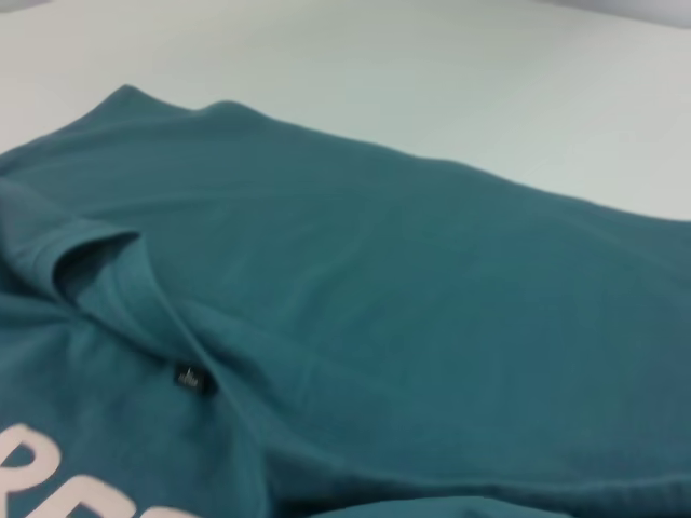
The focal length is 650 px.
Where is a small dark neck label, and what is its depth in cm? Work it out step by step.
Location: (195, 378)
Edges: (175, 372), (215, 386)
Apparent size = √((215 − 175)² + (386 − 372)²) = 42 px
Real size ≈ 2.3 cm
Distance from the camera = focal length × real size / apparent size = 650 × 2.3 / 42 = 35.6 cm
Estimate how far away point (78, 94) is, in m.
0.631
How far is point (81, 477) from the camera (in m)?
0.288
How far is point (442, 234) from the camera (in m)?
0.455
